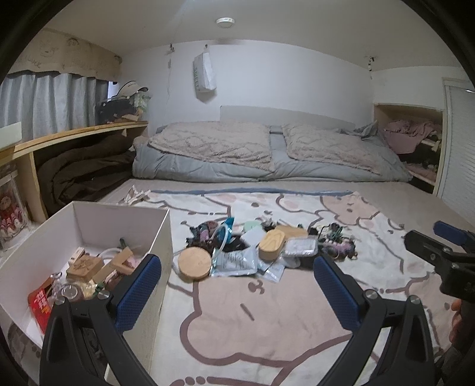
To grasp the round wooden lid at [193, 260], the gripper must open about 2.6in.
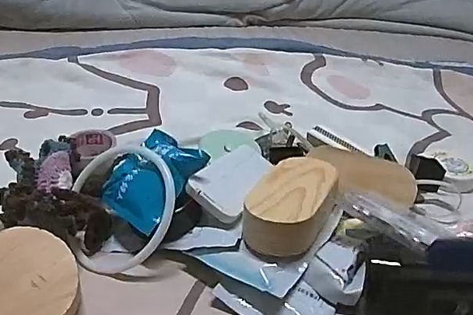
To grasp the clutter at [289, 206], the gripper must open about 1.9in.
